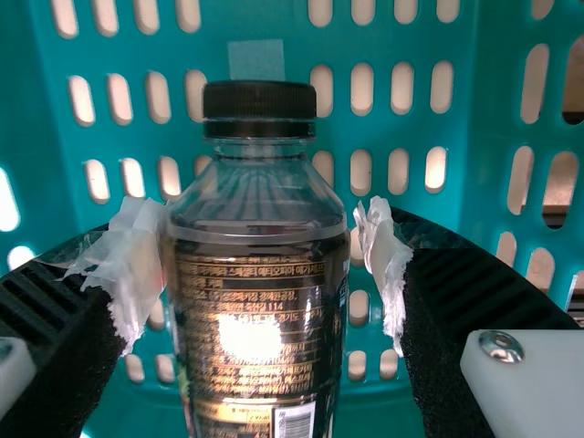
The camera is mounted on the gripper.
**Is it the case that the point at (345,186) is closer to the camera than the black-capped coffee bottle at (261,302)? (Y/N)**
N

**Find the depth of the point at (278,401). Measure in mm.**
about 112 millimetres

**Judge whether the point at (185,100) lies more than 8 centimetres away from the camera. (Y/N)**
Y

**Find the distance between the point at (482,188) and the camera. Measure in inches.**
about 6.4 inches

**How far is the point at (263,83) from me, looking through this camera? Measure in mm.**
about 104 millimetres

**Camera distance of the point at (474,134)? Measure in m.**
about 0.161 metres

